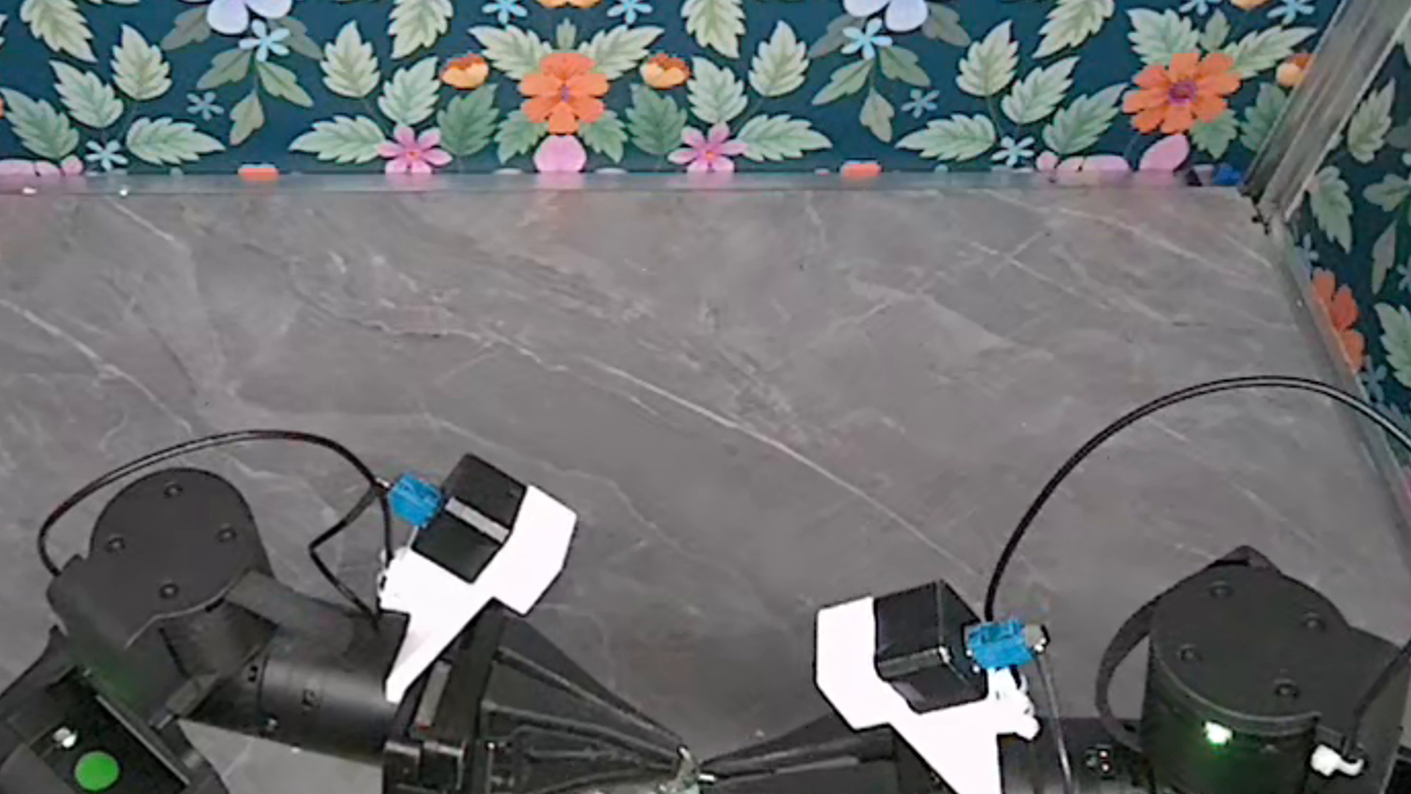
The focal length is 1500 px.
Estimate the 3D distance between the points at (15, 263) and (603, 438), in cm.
48.1
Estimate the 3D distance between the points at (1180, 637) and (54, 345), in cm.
86.5
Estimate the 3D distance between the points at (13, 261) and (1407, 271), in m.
1.05
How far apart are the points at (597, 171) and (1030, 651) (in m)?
0.83
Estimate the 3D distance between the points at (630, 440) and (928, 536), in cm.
21.4
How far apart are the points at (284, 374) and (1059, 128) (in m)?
0.66
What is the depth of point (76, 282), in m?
1.18
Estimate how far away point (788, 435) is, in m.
1.08
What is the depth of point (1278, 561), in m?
1.02
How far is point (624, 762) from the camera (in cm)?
56.0
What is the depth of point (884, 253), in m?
1.20
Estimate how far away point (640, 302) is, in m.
1.16
